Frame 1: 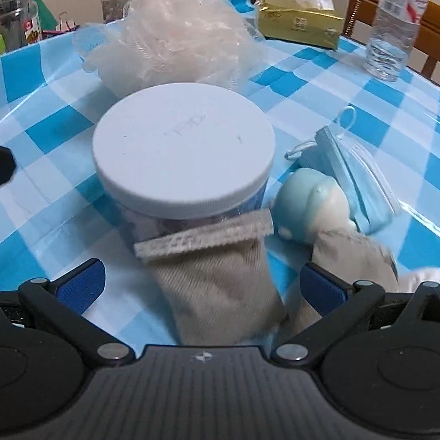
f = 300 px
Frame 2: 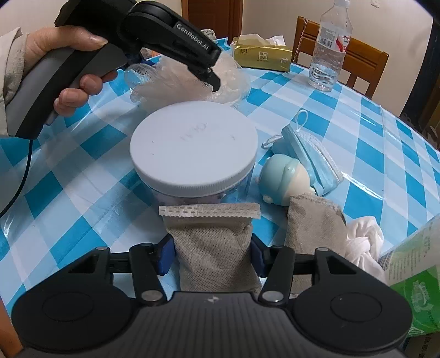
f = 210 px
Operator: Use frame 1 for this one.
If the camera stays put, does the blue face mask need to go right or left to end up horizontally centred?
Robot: left
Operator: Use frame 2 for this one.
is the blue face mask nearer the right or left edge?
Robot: right
